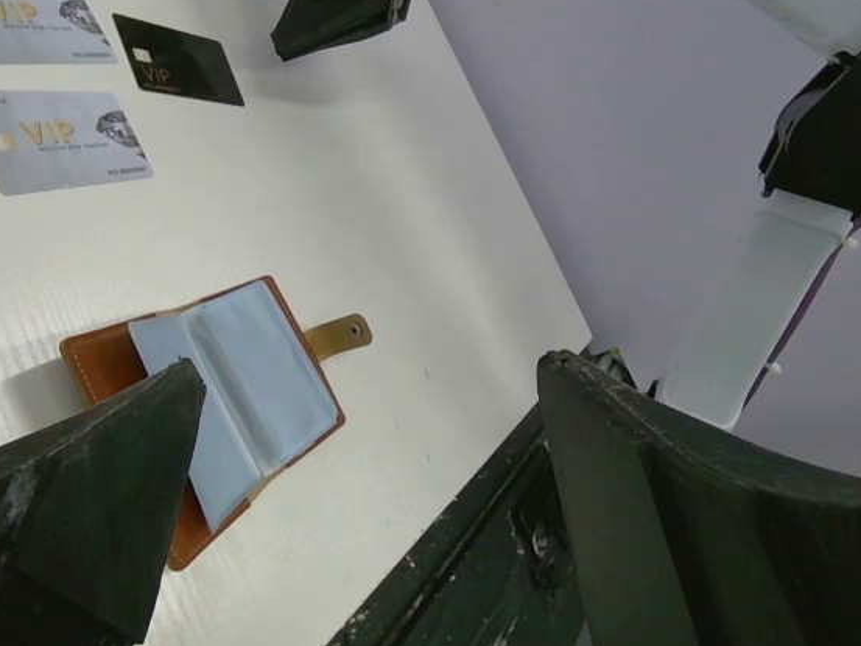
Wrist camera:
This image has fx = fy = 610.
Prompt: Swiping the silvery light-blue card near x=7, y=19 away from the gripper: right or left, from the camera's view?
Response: left

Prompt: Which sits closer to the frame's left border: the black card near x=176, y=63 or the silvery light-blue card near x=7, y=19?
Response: the silvery light-blue card

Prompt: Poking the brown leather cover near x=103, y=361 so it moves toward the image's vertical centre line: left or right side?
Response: left

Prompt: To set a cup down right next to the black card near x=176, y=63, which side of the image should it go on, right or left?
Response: left

